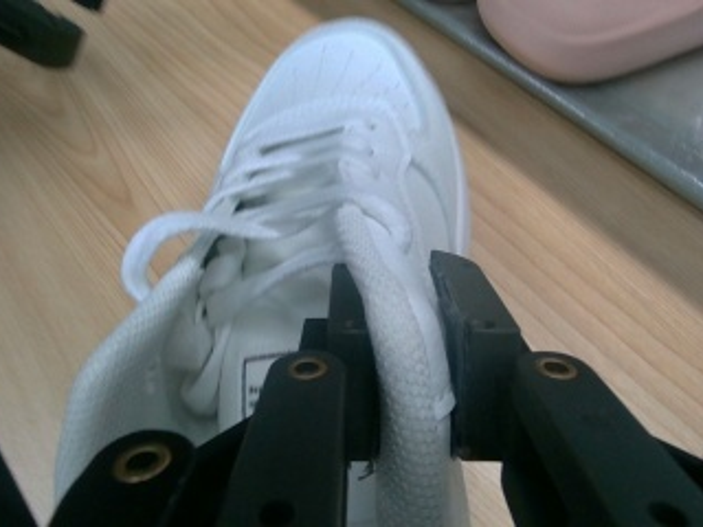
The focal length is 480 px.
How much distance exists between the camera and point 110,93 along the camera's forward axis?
0.903ft

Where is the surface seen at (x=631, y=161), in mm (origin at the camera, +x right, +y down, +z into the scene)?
(141, -51, 236)

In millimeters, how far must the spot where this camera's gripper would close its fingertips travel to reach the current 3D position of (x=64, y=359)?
170

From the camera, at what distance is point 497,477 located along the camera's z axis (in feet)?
0.591

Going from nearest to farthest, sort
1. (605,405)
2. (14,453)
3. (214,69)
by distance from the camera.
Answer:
(605,405) → (14,453) → (214,69)

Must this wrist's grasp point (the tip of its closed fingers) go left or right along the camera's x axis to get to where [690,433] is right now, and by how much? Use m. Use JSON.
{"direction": "right", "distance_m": 0.122}

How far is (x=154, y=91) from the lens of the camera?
27.4cm

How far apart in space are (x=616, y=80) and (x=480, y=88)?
7.5 centimetres

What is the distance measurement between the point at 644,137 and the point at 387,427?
23.6cm

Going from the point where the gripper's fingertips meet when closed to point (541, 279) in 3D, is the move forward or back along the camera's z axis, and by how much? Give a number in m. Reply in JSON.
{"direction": "forward", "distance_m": 0.101}

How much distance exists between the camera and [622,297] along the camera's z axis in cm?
20.8

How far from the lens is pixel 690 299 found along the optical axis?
20.6 cm

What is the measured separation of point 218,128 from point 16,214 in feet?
0.359

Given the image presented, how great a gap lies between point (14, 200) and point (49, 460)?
134mm

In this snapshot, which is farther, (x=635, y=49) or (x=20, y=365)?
(x=635, y=49)

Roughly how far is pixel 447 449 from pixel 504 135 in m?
0.209

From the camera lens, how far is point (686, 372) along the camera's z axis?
7.60 inches

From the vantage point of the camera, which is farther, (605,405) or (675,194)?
(675,194)

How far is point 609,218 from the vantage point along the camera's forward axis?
22.5 cm

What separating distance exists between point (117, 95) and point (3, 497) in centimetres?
23.0

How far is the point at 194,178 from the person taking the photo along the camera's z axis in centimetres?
24.6

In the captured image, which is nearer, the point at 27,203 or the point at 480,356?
the point at 480,356

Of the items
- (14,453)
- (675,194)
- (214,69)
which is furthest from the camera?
(214,69)

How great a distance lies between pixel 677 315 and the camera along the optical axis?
0.668 ft

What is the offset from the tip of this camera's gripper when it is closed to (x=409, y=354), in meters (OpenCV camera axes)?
(-0.002, 0.009, -0.034)

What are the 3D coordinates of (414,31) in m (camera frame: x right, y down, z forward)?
(0.038, -0.139, 0.285)

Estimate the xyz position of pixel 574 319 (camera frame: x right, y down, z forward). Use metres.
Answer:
(0.097, 0.024, 0.205)
